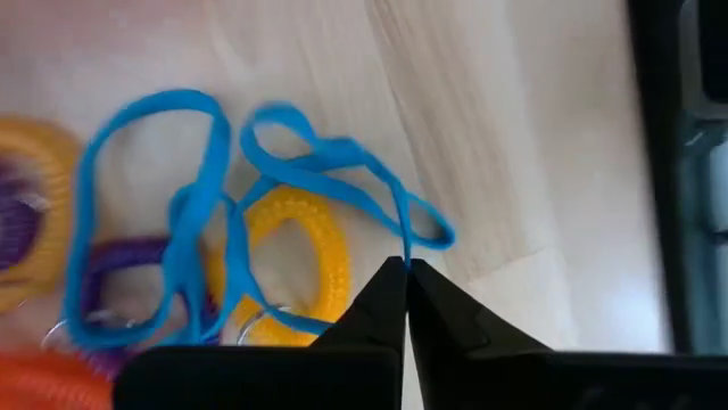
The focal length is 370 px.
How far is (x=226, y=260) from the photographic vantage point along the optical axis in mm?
116

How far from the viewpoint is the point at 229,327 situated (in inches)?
4.62

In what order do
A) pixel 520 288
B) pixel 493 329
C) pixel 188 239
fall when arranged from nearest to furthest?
1. pixel 493 329
2. pixel 188 239
3. pixel 520 288

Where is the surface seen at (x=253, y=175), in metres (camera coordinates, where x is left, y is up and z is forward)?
(0.036, 0.011, 0.117)

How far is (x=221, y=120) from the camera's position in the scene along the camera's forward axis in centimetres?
11.3

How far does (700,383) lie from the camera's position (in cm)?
3.6

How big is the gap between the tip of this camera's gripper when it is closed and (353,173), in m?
0.038

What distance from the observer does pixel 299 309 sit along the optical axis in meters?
0.124

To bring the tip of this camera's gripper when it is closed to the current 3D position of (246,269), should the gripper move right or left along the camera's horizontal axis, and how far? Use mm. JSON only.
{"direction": "left", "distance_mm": 49}

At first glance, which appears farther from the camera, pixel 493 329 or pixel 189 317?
pixel 189 317

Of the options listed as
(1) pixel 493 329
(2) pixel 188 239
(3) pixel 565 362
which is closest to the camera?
(3) pixel 565 362

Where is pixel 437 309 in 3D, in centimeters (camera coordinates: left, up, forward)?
(-1.4, -2.0, 7.3)

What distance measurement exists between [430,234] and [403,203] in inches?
0.62

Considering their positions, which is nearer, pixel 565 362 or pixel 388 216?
pixel 565 362

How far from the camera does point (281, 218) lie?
12.0 centimetres

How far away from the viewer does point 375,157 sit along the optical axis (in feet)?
0.412

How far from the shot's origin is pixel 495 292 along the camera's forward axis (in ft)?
0.470

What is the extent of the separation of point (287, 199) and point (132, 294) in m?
0.056

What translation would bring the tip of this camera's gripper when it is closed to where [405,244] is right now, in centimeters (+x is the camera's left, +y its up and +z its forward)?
(-0.3, 0.7, 1.8)

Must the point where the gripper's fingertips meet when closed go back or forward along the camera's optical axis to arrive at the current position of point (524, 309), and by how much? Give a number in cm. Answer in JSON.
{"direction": "forward", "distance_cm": 3.8}

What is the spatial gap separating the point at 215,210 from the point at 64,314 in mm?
53

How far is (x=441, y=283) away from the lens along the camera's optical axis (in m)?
0.087

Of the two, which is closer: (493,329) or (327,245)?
(493,329)

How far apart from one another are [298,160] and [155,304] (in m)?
0.064

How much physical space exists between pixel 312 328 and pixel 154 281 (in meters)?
0.052

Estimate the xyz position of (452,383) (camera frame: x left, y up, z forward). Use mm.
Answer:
(-15, -30, 64)
